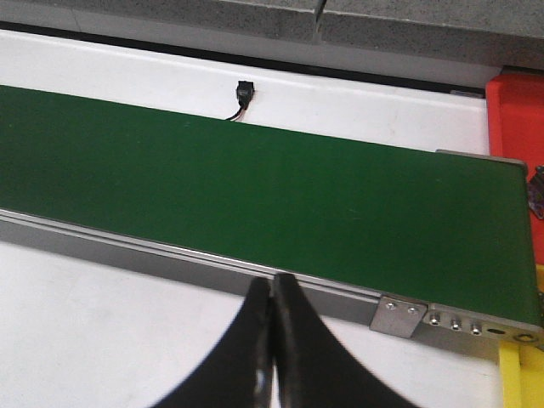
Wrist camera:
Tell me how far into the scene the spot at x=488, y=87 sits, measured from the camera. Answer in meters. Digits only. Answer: 0.496
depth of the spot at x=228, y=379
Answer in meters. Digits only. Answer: 0.068
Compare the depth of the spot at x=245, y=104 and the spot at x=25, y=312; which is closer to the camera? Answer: spot at x=25, y=312
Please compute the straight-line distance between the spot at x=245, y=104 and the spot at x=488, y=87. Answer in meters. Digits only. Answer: 0.290
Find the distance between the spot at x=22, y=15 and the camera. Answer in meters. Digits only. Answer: 0.640
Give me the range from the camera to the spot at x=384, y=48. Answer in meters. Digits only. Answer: 0.501
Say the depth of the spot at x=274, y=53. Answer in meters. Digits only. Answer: 0.568
